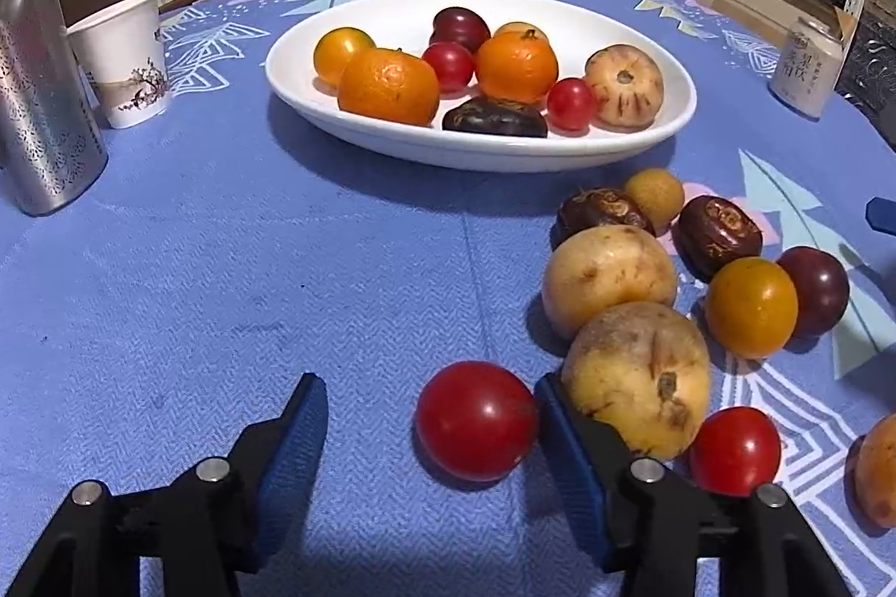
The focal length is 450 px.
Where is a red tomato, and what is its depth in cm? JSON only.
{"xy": [476, 420], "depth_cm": 9.8}
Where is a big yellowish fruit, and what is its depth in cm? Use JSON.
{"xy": [640, 375], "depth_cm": 9.9}
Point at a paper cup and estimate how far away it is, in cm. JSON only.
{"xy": [125, 61], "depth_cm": 21.7}
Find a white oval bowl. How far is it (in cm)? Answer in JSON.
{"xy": [581, 150], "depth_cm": 16.0}
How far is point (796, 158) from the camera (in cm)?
24.3
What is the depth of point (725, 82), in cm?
32.0
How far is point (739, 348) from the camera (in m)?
0.128
